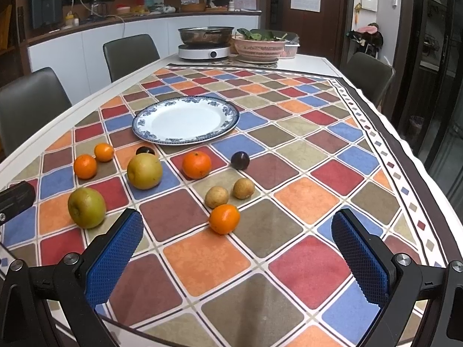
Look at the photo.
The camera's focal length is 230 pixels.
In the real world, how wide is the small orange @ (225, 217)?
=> roughly 3.0 cm
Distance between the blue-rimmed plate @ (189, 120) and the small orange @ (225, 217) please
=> roughly 27.8 cm
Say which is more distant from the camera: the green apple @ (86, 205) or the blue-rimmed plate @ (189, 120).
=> the blue-rimmed plate
